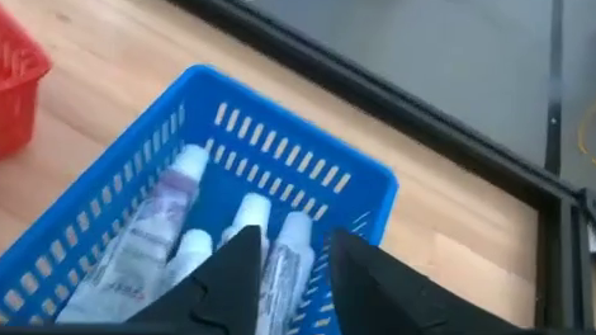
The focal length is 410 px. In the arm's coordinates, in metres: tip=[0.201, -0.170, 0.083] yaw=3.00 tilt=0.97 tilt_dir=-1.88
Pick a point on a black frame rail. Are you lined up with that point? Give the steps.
Black frame rail: pixel (395, 91)
Where the gripper would land if lowered straight down: (234, 332)
Error right in the picture ≈ 0.109 m
Error up in the picture ≈ 0.172 m
Picture right, in the arm's axes = (cos(yaw), sin(yaw)) = (cos(3.00), sin(3.00)) = (-0.990, 0.141)
Picture up, in the arm's axes = (-sin(yaw), cos(yaw)) = (-0.141, -0.990)
Move = error right * picture right + error up * picture up = 0.109 * (-0.990, 0.141) + 0.172 * (-0.141, -0.990) = (-0.132, -0.155) m
Goal = tip + move = (0.201, -0.170) + (-0.132, -0.155) = (0.069, -0.325) m
Length of the move = sqrt((-0.132)^2 + (-0.155)^2) = 0.204 m
Lined up (within 0.02 m)? 0.204 >= 0.02, so no
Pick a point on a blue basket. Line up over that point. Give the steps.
Blue basket: pixel (280, 112)
Where the gripper would land if lowered straight down: (234, 332)
Error right in the picture ≈ 0.008 m
Error up in the picture ≈ 0.088 m
Picture right, in the arm's axes = (cos(yaw), sin(yaw)) = (cos(3.00), sin(3.00)) = (-0.990, 0.141)
Picture up, in the arm's axes = (-sin(yaw), cos(yaw)) = (-0.141, -0.990)
Move = error right * picture right + error up * picture up = 0.008 * (-0.990, 0.141) + 0.088 * (-0.141, -0.990) = (-0.020, -0.086) m
Goal = tip + move = (0.201, -0.170) + (-0.020, -0.086) = (0.181, -0.256) m
Length of the move = sqrt((-0.020)^2 + (-0.086)^2) = 0.088 m
Lined up before moving (within 0.02 m)? 0.088 >= 0.02, so no
